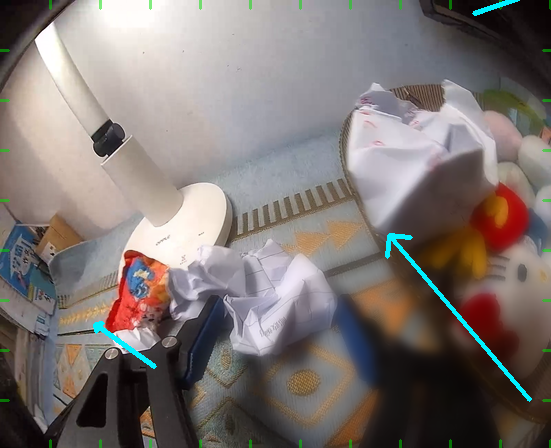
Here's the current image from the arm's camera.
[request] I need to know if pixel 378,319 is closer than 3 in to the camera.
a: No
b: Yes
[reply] a
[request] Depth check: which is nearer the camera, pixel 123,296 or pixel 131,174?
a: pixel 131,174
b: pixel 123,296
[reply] b
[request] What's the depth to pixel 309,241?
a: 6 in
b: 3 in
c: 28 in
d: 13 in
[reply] a
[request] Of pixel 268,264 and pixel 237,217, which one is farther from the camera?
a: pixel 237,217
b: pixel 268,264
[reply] a
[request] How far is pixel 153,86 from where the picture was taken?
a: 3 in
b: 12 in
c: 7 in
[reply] c
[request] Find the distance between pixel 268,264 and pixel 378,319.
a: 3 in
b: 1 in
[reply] a
